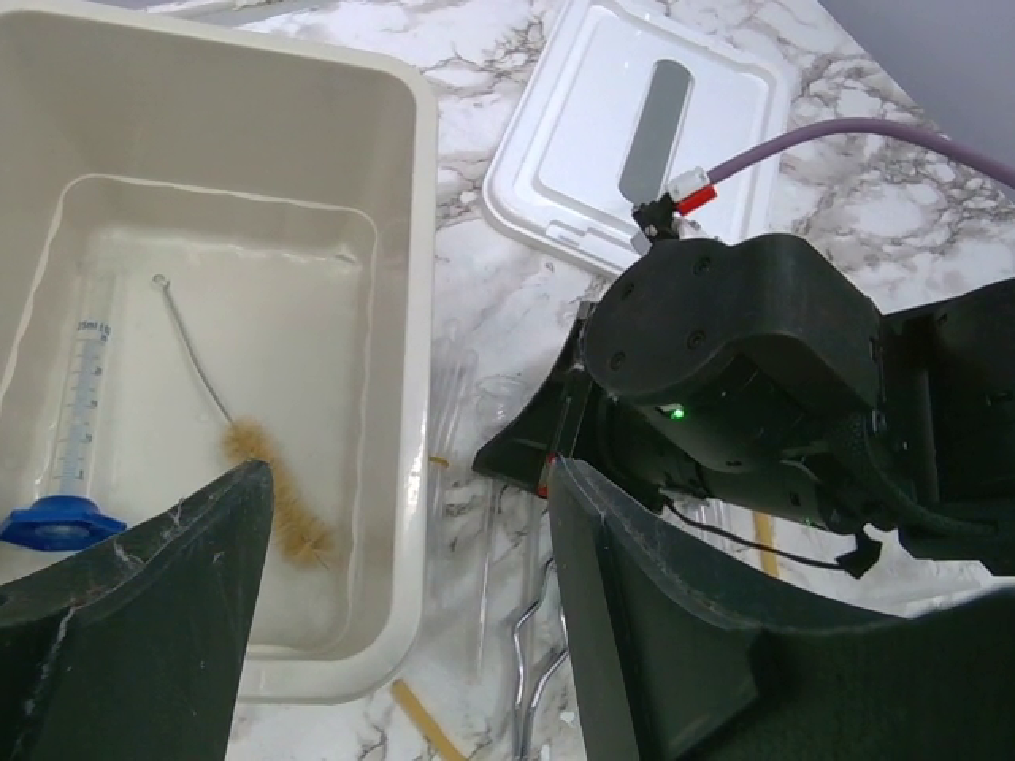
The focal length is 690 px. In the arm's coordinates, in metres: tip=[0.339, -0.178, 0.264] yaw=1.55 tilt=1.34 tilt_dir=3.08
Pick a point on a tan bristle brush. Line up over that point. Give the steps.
Tan bristle brush: pixel (303, 538)
Spot straight below the gripper: (339, 625)
Gap right in the picture ≈ -0.022 m
Gap up in the picture ≈ 0.045 m
Picture right, in the arm's axes = (cos(yaw), sin(yaw)) = (cos(1.55), sin(1.55)) = (0.021, 1.000)
Picture up, in the arm's axes = (-sin(yaw), cos(yaw)) = (-1.000, 0.021)
Move = gap right × picture right + gap up × picture up = -0.022 × (0.021, 1.000) + 0.045 × (-1.000, 0.021) = (-0.045, -0.021) m
Goal = tip + move = (0.339, -0.178) + (-0.045, -0.021) = (0.294, -0.199) m
Distance to move = √((-0.045)² + (-0.021)²) = 0.050 m
Lined up already (within 0.02 m)? 0.050 ≥ 0.02, so no
